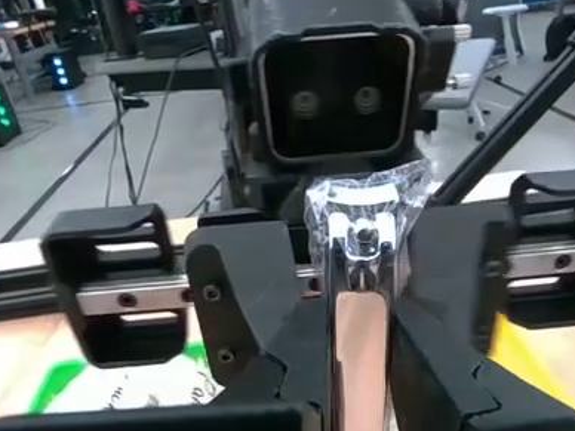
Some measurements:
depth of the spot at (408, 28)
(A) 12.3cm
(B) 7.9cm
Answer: A
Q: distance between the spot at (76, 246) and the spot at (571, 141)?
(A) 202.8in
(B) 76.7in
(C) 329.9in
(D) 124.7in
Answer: D
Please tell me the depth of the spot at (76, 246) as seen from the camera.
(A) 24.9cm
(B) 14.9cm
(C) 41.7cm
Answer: B
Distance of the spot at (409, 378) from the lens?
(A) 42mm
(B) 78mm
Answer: B
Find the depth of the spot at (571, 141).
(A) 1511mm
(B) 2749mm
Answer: B
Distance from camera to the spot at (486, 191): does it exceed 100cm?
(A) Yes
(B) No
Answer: B
